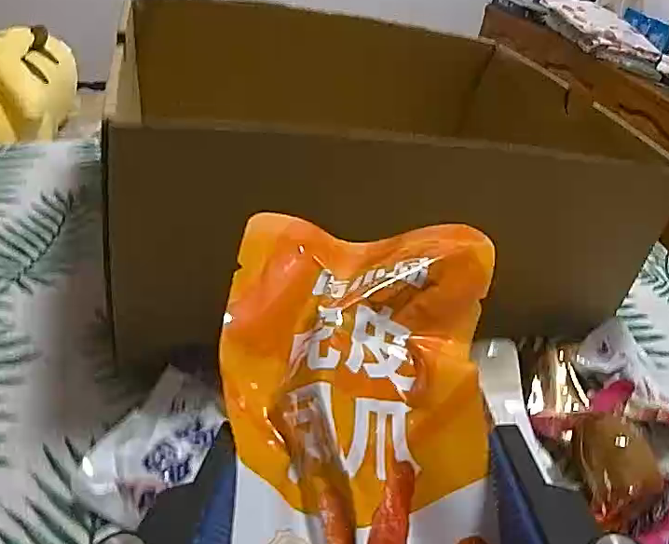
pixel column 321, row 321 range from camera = 13.0cm
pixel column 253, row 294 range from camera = 13.9cm
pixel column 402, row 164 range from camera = 21.7cm
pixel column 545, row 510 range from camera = 8.5cm
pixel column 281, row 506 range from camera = 10.9cm
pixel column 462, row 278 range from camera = 14.1cm
